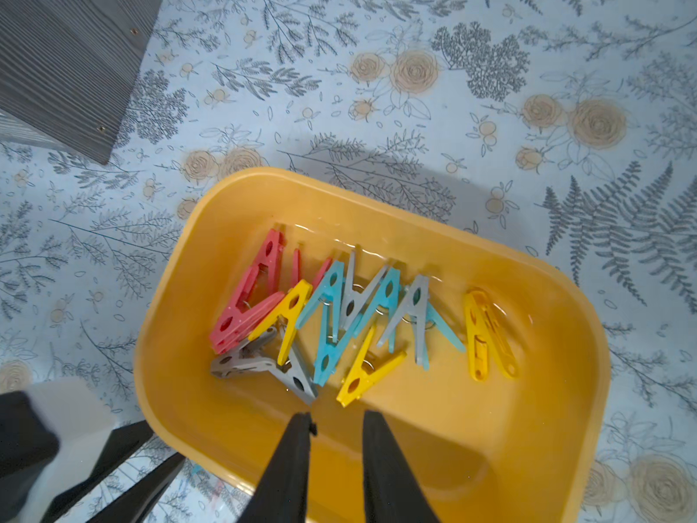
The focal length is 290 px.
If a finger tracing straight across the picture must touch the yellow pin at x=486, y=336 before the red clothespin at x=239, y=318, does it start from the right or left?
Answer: right
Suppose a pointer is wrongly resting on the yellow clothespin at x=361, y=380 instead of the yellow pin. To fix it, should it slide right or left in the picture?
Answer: right
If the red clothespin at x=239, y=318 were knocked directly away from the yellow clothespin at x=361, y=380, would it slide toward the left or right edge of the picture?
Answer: left
